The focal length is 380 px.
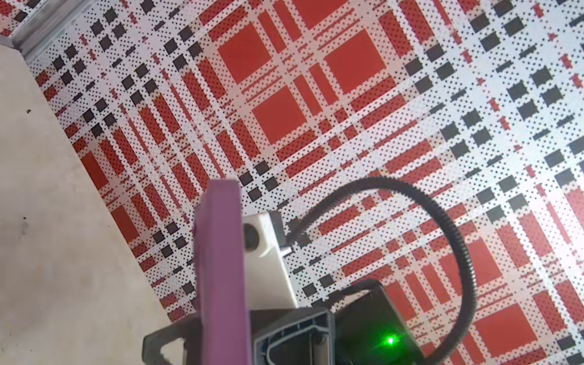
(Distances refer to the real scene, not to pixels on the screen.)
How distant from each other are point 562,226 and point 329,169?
35.1 cm

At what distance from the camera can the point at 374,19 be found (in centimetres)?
65.0

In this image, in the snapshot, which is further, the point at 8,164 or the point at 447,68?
the point at 447,68

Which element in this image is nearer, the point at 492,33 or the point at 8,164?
the point at 8,164

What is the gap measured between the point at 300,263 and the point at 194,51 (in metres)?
0.39

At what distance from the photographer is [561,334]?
66.8 cm

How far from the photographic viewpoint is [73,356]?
1.307 feet

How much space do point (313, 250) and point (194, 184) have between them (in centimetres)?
24.1

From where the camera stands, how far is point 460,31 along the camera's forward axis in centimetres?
64.5

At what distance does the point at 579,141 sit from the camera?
2.123 ft

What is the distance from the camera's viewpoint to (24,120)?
53.7 centimetres

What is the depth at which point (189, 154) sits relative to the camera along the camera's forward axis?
2.234 feet

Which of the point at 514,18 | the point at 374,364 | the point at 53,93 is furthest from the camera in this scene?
the point at 53,93

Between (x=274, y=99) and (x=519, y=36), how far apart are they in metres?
0.36

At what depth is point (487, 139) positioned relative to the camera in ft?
2.14

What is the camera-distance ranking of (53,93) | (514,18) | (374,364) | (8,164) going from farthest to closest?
(53,93) > (514,18) > (8,164) > (374,364)

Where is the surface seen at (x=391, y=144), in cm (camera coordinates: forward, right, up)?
(66.0, 15.2, 5.3)

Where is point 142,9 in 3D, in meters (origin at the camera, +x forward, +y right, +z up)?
(0.669, -0.267, 0.284)

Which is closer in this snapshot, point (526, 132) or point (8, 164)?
point (8, 164)

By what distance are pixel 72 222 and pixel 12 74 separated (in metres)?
0.26

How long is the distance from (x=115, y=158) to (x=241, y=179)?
24.7 centimetres

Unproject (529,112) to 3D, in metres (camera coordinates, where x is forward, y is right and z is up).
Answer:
(0.648, 0.339, 0.091)

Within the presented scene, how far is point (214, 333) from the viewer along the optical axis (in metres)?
0.07
